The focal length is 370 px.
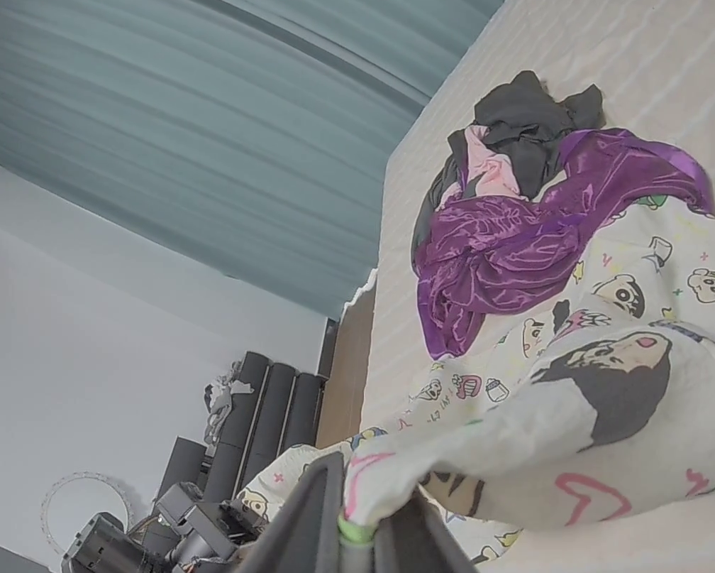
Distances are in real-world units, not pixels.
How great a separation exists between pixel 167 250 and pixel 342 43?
169.3cm

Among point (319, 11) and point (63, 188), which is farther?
point (63, 188)

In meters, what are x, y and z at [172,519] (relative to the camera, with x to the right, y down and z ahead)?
(-0.155, 0.200, 0.261)

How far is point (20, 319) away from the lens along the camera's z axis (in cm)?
172.5

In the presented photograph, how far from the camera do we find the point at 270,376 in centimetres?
214.8

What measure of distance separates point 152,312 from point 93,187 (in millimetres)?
894

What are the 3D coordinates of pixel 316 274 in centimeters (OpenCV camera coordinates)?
(-26.7, -7.9, 236.0)

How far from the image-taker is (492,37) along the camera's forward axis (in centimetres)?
95.3

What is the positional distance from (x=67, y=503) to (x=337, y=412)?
5.103 ft

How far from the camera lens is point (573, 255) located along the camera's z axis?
1.268 feet

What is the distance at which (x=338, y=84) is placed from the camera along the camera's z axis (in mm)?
1488

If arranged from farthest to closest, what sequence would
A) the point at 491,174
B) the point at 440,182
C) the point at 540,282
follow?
the point at 440,182
the point at 491,174
the point at 540,282

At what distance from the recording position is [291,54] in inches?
54.95

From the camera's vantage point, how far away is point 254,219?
207.9cm

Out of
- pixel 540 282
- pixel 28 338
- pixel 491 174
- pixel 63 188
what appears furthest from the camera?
pixel 63 188

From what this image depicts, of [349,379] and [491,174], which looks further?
[349,379]

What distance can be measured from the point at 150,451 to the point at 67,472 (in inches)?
19.06

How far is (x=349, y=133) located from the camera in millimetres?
1665

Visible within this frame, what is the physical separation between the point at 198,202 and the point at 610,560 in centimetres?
222.7

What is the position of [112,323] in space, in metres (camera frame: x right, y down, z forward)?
(-1.550, 0.248, 2.042)

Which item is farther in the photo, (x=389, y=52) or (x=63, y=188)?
(x=63, y=188)

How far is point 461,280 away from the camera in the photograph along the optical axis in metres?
0.56

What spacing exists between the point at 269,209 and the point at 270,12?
1042mm
